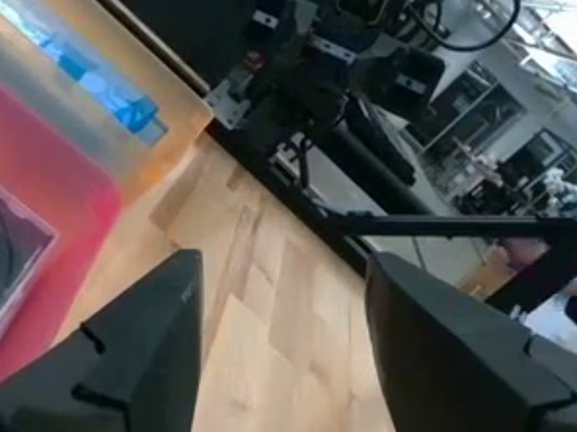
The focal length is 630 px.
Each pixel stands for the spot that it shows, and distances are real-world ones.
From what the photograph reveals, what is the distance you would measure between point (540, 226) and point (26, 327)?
691 millimetres

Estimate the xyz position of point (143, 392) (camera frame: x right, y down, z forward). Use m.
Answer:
(-0.015, 0.018, 0.063)

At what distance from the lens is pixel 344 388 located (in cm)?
44.3

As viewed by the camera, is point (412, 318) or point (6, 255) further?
point (6, 255)

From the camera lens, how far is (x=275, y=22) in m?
0.595

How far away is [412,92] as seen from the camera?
583mm

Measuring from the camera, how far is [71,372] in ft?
0.209

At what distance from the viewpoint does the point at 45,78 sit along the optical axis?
39.8 cm

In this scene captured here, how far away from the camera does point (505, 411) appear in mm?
67

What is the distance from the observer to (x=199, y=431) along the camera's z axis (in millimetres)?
315

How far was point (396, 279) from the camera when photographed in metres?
0.096

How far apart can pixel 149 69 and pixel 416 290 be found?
0.528 m

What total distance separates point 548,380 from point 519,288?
80.5 centimetres

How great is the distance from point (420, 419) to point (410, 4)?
0.534 meters

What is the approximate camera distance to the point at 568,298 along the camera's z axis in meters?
0.842

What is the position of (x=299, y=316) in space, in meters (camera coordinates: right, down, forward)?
(0.007, 0.072, 0.469)

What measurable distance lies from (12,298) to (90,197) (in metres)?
0.073

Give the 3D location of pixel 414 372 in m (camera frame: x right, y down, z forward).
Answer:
(0.017, 0.021, 0.089)
